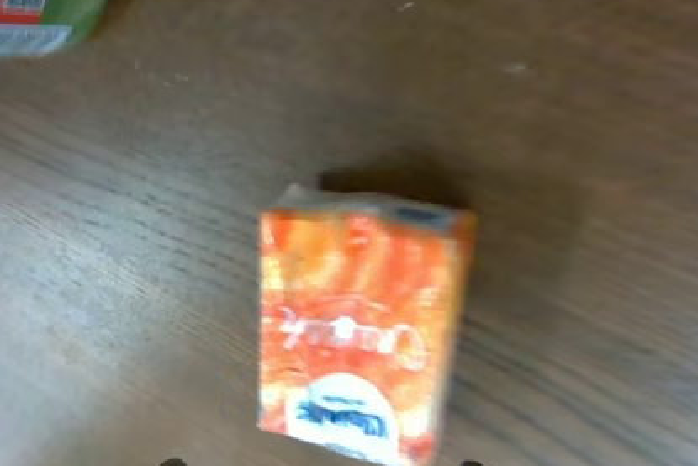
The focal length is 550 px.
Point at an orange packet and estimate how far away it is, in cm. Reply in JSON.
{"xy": [365, 254], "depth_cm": 13.3}
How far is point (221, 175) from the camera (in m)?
0.17
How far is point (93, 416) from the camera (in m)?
0.25
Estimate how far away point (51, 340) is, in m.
0.24
